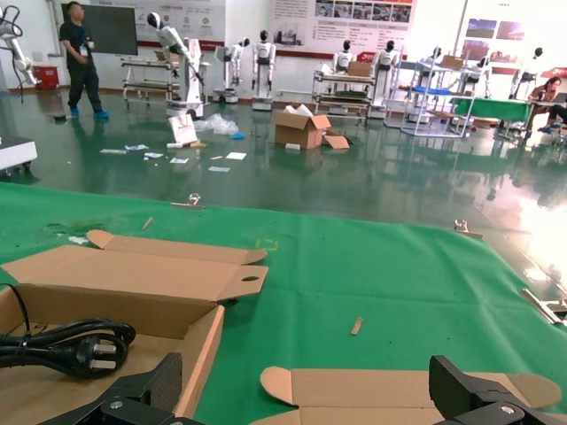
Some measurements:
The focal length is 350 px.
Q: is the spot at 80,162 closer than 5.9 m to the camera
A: Yes
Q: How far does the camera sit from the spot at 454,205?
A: 2.72 m
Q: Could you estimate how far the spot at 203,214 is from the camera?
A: 0.73 m
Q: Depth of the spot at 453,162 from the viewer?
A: 3.77 m
